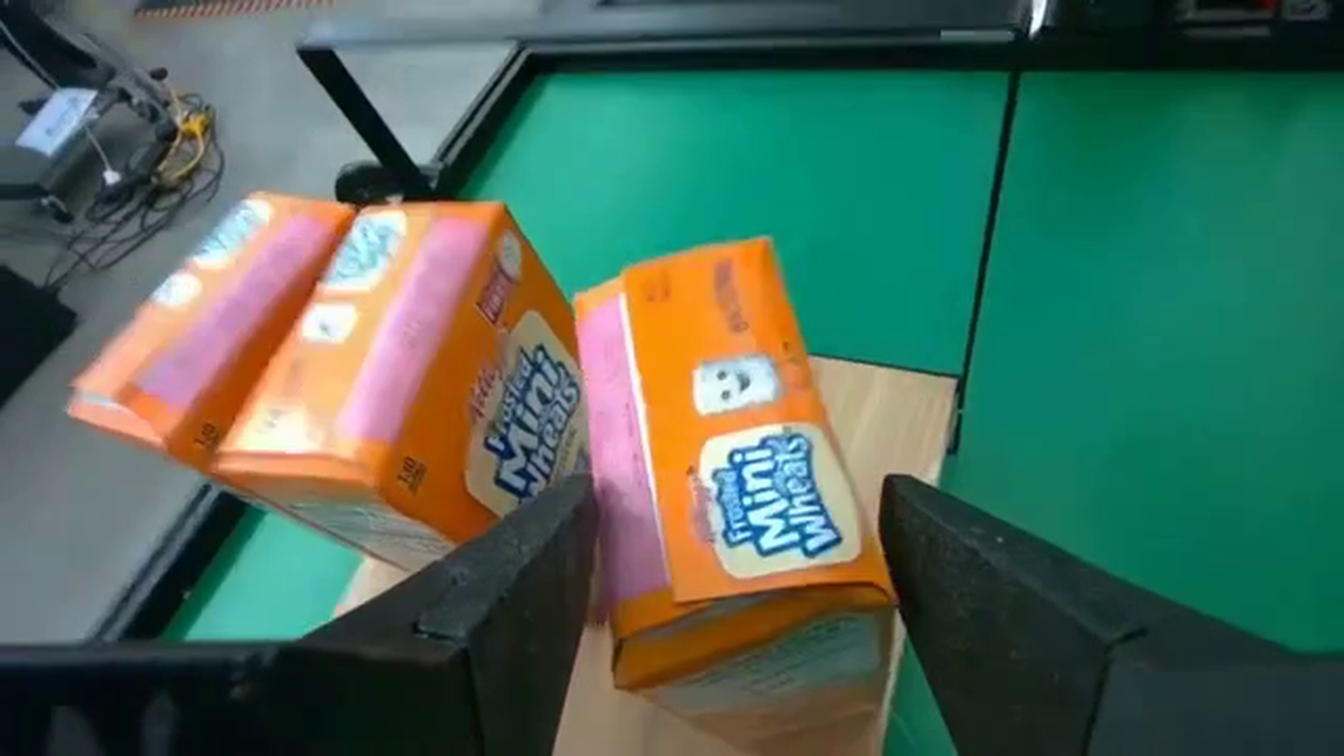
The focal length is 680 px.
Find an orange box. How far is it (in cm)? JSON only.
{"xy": [408, 429], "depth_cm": 13.0}
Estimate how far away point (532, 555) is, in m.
0.076
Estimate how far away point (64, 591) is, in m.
1.516
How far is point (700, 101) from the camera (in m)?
0.413
